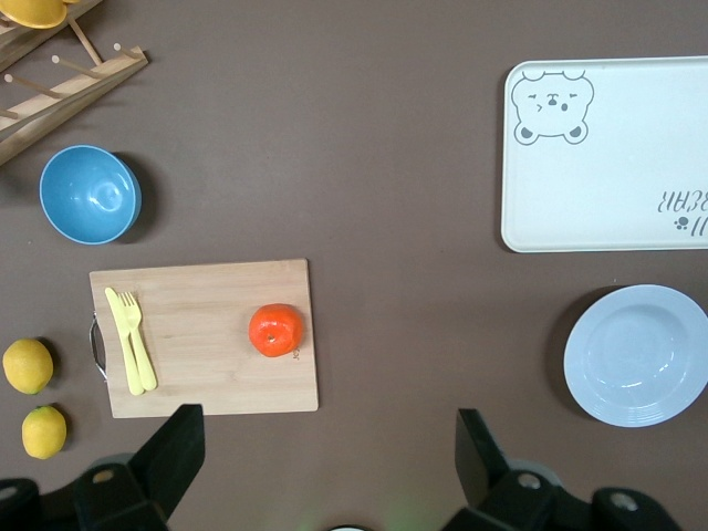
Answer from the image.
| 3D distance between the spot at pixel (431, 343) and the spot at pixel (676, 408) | 387 mm. |
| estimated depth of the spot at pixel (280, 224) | 638 mm. |
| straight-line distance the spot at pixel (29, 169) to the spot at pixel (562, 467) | 949 mm. |
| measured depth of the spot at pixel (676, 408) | 651 mm. |
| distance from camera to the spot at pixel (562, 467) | 692 mm. |
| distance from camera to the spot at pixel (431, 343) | 662 mm. |
